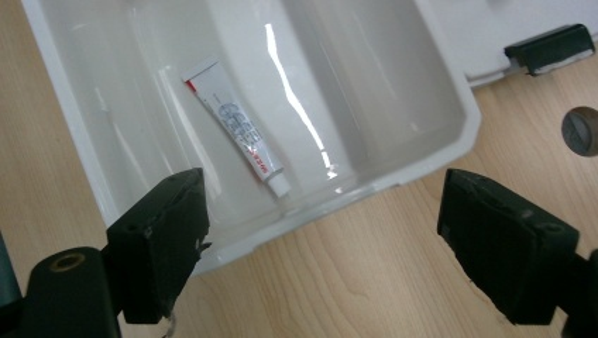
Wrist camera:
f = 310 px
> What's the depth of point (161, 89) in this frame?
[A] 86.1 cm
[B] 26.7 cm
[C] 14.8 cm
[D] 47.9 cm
[B] 26.7 cm
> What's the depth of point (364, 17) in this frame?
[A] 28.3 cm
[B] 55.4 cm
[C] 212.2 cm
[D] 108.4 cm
[A] 28.3 cm
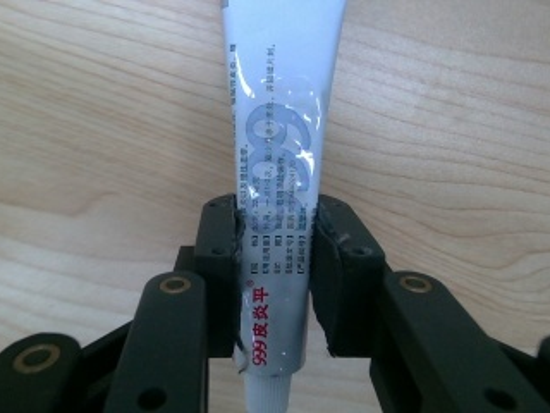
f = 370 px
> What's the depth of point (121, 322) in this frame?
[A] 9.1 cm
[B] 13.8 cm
[B] 13.8 cm
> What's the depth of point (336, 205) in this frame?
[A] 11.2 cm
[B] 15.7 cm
[A] 11.2 cm
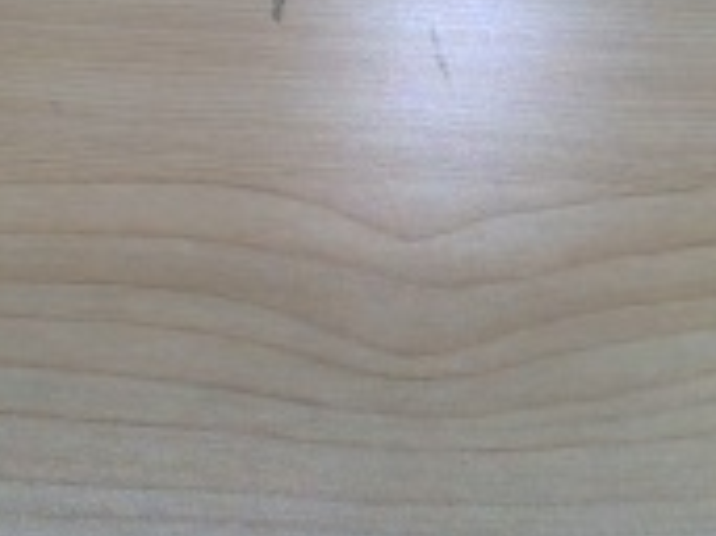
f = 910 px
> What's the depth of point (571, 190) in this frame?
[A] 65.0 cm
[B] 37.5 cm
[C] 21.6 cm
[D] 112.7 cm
[C] 21.6 cm
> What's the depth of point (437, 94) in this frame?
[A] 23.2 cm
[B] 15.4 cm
[A] 23.2 cm
